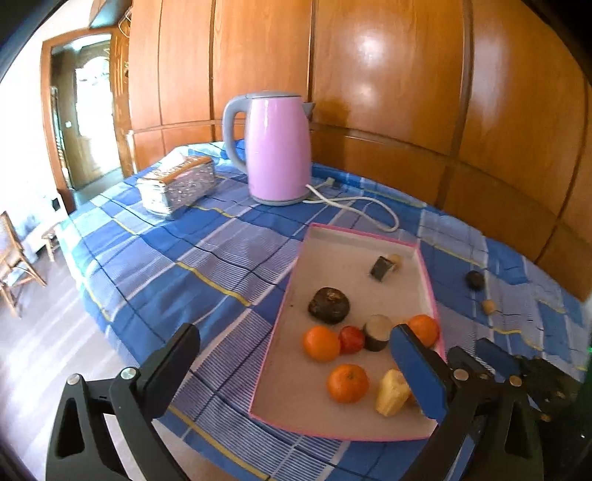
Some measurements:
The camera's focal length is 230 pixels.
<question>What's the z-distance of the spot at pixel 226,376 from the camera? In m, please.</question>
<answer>0.205 meters</answer>
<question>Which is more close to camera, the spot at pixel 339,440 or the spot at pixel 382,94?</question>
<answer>the spot at pixel 339,440</answer>
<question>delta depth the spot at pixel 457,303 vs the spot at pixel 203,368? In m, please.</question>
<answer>0.088 meters</answer>
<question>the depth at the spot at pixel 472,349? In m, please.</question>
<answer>0.226 meters</answer>
